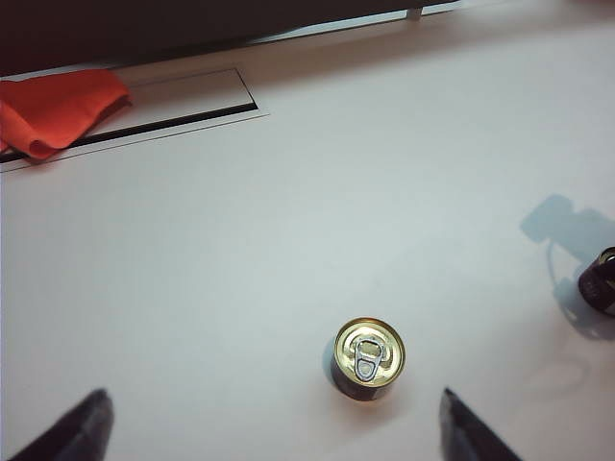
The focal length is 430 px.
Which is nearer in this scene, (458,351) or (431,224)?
(458,351)

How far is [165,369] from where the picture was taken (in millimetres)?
349

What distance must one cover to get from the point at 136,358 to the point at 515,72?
623 mm

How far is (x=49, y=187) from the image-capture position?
45.6 centimetres

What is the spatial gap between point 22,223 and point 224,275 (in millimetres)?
207

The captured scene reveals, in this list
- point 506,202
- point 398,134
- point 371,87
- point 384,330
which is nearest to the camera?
point 384,330

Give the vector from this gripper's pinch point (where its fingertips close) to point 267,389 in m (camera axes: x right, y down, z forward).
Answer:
(-0.029, 0.087, 0.250)

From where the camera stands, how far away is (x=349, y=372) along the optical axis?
0.320 meters

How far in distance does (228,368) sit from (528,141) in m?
0.448

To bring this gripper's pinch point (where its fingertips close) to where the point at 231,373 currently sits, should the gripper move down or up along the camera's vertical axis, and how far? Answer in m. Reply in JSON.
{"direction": "down", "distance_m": 0.076}

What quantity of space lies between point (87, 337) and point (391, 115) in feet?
1.388

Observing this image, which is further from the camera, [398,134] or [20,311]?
[398,134]

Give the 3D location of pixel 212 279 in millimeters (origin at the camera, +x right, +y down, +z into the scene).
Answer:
(-95, 44, 401)

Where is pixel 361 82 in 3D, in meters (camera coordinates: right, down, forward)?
(0.064, -0.207, 0.605)

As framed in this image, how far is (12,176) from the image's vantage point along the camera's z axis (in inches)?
18.20

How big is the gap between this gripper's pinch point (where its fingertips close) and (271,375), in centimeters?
27.0

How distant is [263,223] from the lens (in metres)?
0.445

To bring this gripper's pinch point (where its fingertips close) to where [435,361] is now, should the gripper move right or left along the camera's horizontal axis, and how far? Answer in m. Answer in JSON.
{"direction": "right", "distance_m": 0.110}

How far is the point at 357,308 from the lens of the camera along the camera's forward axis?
15.46 inches

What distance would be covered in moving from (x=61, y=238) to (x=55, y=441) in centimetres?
39.4

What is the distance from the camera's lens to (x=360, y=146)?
20.68 inches

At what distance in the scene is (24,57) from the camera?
520mm

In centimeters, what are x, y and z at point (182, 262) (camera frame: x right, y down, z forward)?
(-12.6, 2.9, 41.1)

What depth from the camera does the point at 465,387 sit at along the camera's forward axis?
0.355 m

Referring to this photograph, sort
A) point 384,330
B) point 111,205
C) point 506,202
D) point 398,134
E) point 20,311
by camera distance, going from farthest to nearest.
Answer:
1. point 398,134
2. point 506,202
3. point 111,205
4. point 20,311
5. point 384,330

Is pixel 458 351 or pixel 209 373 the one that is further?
pixel 458 351

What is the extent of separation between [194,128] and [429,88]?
32.1 centimetres
